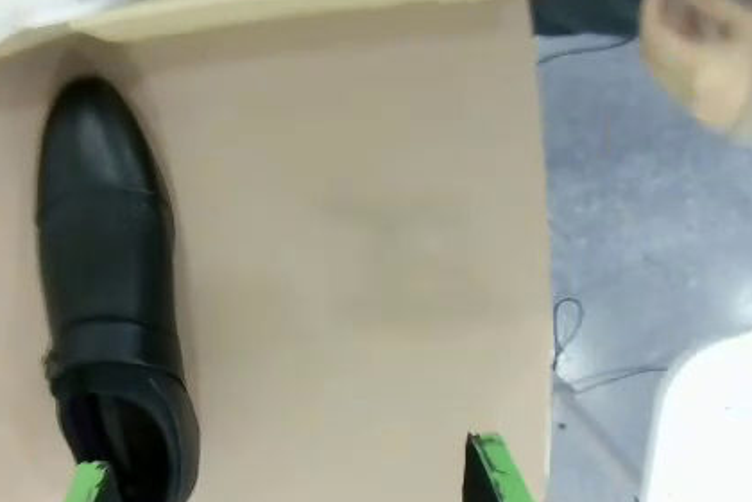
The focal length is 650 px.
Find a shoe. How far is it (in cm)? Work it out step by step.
Position in the image: (126, 415)
Edge pixels: (49, 315), (173, 299)
Apparent size = √((173 − 49)² + (315 − 299)²) = 125 px
True size ≈ 7.2 cm
Depth = focal length × true size / apparent size = 650 × 7.2 / 125 = 37.4 cm
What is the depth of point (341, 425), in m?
0.442
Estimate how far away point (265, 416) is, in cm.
43.9
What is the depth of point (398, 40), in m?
0.378
